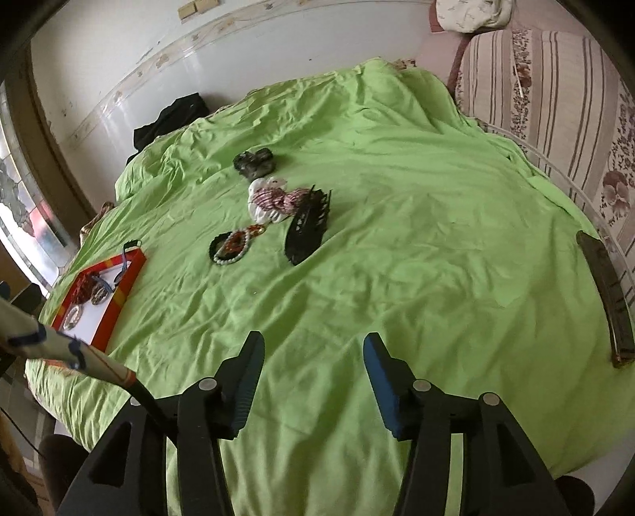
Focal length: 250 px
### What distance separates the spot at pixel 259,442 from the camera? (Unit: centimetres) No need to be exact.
14 cm

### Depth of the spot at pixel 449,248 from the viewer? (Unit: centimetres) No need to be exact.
24 cm

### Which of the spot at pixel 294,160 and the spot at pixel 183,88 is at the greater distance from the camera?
the spot at pixel 183,88

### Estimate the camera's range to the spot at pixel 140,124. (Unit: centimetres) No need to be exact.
77 cm

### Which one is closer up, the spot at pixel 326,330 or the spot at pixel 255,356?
the spot at pixel 255,356

